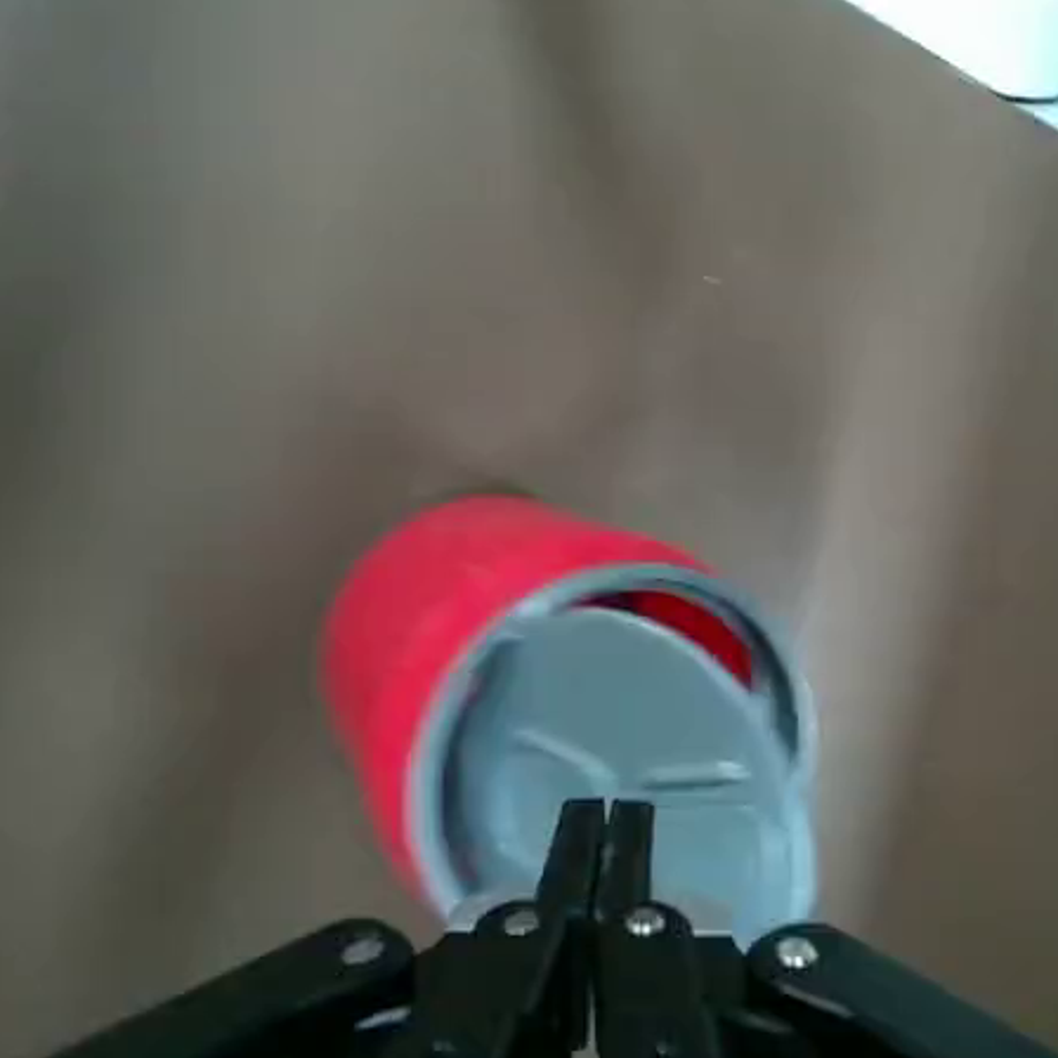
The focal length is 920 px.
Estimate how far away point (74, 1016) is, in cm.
47.9
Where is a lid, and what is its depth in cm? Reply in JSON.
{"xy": [596, 704], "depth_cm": 35.3}
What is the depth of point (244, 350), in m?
0.471
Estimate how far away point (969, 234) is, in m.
0.654
